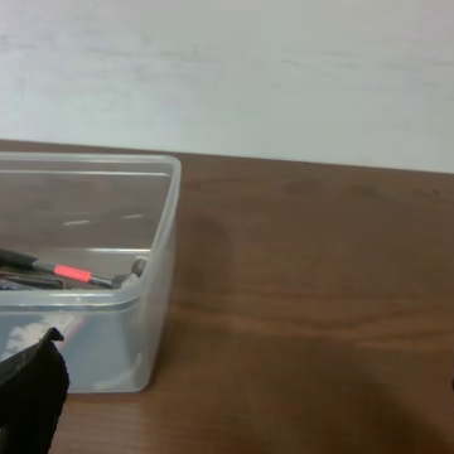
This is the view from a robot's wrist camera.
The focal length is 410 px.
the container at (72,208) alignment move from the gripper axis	left by 17 cm; down by 7 cm
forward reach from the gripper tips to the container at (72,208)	27 cm
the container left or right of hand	left
